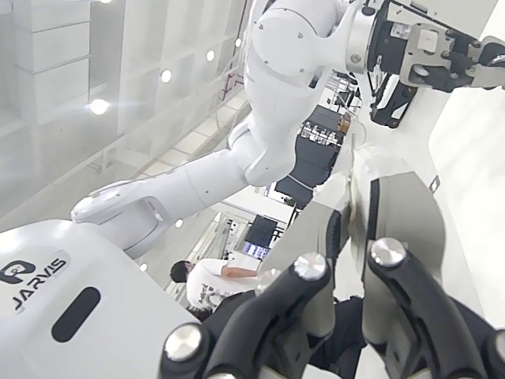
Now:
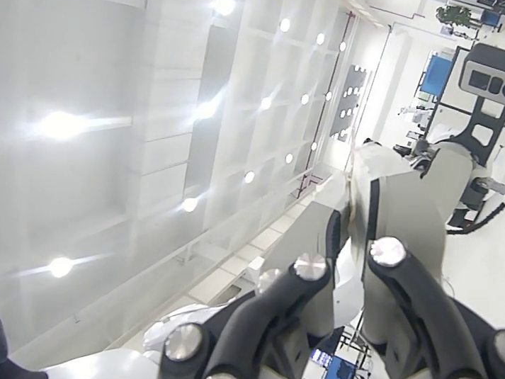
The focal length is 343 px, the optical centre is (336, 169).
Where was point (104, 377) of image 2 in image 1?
[36, 241]
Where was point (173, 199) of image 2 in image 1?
[77, 100]
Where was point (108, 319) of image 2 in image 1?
hidden
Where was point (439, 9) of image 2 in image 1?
out of view
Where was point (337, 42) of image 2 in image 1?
out of view
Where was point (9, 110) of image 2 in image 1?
out of view
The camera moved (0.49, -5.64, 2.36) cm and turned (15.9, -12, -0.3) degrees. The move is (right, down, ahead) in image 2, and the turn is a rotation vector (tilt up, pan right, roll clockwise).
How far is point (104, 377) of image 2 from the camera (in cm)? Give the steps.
In image 1: (36, 241)
Lens distortion: too large to triangulate
Depth by eye ≈ 39.8 cm
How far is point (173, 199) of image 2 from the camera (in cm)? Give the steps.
In image 1: (77, 100)
Lens distortion: too large to triangulate
Depth by eye ≈ 562.6 cm
